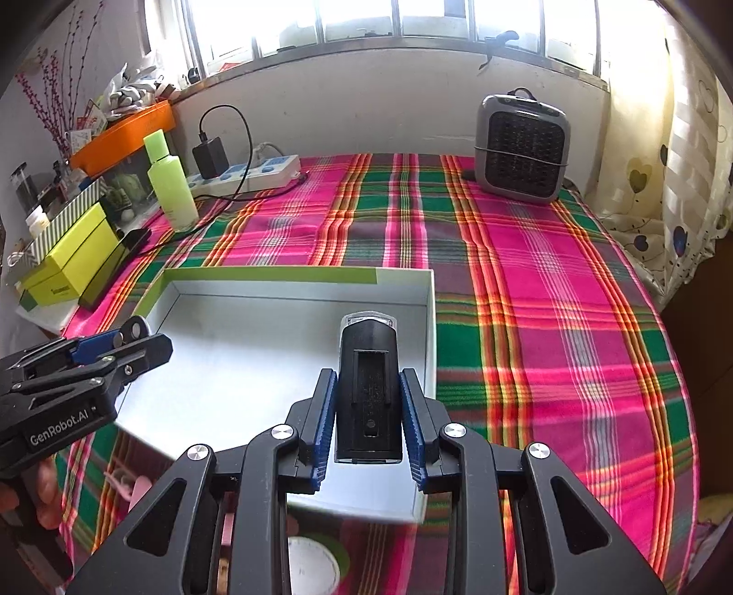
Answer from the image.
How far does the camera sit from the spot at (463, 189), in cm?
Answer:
Approx. 32.4 cm.
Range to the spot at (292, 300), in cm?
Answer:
Approx. 21.8 cm.
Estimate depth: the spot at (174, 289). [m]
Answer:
Approx. 0.231 m.
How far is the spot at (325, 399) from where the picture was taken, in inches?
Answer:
Approx. 3.8 in.
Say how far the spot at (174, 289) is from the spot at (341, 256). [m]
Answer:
Approx. 0.169 m.
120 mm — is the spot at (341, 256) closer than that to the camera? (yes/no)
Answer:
No.
